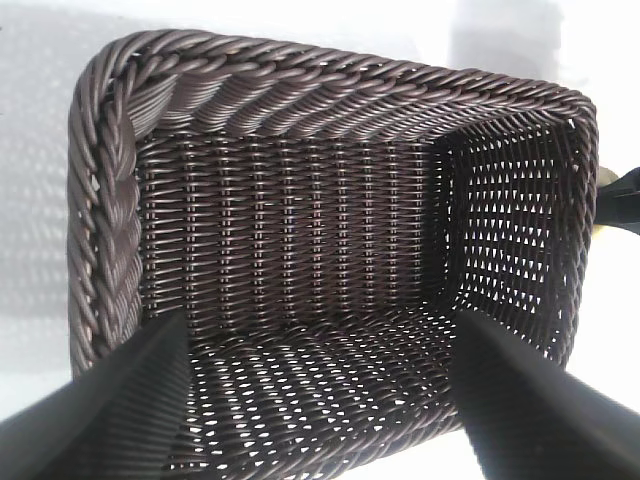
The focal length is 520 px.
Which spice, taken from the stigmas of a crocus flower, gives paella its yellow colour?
Saffron
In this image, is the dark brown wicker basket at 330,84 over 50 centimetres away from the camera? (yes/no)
no
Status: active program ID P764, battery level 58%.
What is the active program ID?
P764
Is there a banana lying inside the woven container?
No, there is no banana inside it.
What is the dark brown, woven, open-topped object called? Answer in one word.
Basket
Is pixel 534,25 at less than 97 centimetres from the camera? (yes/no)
yes
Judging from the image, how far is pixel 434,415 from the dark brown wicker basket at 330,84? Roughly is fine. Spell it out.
sixteen centimetres
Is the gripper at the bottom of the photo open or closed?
It is open
